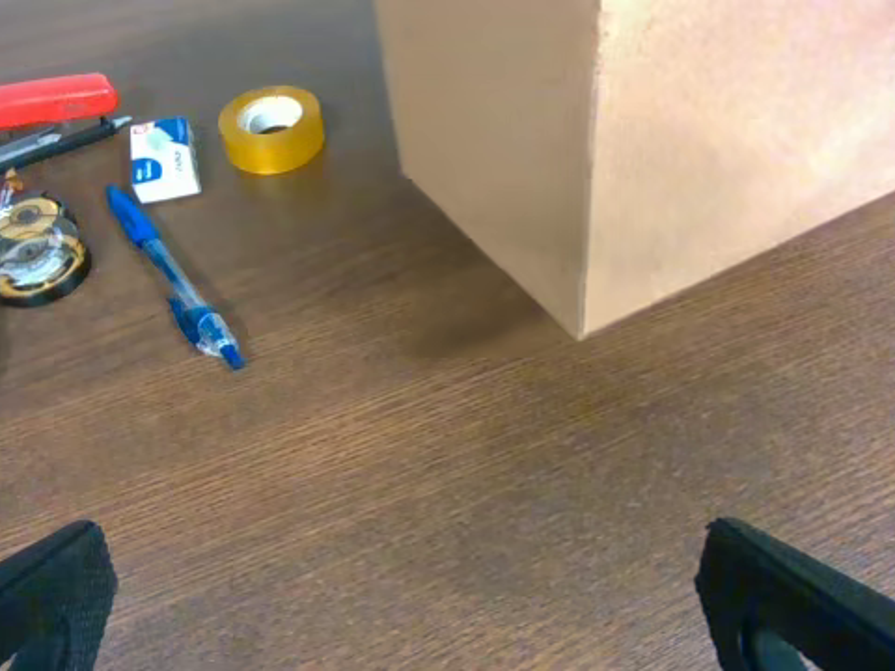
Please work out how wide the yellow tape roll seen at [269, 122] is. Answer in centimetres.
approx. 5.3 centimetres
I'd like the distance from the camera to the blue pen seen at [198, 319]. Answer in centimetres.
approx. 25.6 centimetres
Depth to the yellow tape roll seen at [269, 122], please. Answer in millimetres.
approx. 330 millimetres
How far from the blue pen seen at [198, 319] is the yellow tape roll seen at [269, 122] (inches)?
approx. 5.3 inches
